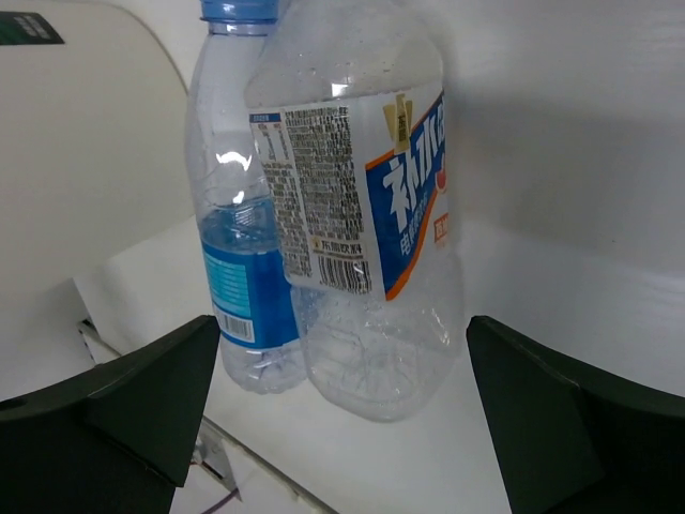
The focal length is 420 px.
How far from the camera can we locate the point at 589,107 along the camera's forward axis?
0.447 feet

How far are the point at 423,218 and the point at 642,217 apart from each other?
0.240ft

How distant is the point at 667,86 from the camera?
0.401 ft

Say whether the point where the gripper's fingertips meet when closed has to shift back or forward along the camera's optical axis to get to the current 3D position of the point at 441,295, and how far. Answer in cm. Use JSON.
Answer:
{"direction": "forward", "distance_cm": 5.8}

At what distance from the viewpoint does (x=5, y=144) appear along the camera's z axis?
0.642ft

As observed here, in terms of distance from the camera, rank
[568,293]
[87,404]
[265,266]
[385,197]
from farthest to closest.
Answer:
[265,266] > [568,293] > [385,197] > [87,404]

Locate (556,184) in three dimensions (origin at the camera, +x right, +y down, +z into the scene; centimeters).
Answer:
(7.5, -2.8, 15.3)

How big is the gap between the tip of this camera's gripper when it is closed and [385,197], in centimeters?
4.6

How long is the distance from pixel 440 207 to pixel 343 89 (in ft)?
0.202

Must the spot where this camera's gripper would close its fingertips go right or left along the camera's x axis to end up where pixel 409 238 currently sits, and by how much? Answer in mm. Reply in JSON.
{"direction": "right", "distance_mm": 24}

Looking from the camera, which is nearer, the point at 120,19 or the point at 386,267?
the point at 386,267

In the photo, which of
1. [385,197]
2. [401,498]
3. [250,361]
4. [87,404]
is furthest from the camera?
[401,498]

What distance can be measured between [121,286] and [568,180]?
0.525 m

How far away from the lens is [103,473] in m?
0.080

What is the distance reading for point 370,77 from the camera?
12.7cm

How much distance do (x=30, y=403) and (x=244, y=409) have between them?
38.7 cm

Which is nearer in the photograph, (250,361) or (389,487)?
(250,361)

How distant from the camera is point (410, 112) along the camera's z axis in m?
0.134

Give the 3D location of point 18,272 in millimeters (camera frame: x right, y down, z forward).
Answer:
(-180, 6, 226)

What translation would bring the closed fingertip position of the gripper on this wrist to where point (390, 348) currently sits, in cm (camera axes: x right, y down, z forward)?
(1.9, 1.5, 2.8)

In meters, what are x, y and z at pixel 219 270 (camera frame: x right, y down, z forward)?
(-0.066, 0.004, 0.213)

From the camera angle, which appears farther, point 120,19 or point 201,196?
point 120,19

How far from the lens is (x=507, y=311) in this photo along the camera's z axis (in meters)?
0.189

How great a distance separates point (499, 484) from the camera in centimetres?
24.3

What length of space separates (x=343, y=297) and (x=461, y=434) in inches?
5.41

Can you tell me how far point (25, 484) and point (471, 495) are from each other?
26.3 cm

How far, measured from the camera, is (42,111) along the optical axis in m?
0.206
